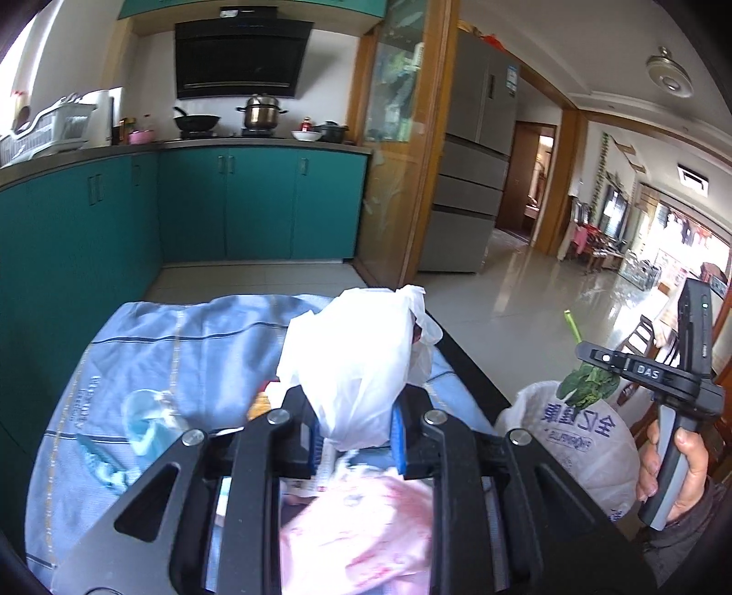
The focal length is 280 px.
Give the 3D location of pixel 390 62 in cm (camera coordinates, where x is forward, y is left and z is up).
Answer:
(128.2, -21.9, 142.5)

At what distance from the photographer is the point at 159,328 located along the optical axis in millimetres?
341

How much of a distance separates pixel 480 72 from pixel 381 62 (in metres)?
0.678

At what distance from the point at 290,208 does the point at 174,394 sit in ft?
4.942

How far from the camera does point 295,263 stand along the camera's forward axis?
182.4cm

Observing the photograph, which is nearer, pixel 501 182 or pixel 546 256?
pixel 501 182

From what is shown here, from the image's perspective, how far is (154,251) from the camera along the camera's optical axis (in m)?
1.297

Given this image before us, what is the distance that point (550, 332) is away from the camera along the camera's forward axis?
5.055 feet

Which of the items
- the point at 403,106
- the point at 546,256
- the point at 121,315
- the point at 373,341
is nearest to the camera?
the point at 373,341

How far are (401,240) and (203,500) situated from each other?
1.361m

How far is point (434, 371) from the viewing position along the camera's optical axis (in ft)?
1.211

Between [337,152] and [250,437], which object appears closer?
[250,437]

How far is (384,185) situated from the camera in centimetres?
147.8

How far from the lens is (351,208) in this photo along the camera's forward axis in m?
1.746

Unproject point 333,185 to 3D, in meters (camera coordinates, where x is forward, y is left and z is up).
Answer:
(1.633, 0.132, 0.670)

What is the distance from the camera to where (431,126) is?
1.031 meters

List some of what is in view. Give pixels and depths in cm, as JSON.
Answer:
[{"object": "blue cloth", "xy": [183, 348], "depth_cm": 32.9}, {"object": "crumpled white plastic bag", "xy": [357, 362], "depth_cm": 9.1}]

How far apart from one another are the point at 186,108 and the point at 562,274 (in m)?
4.208
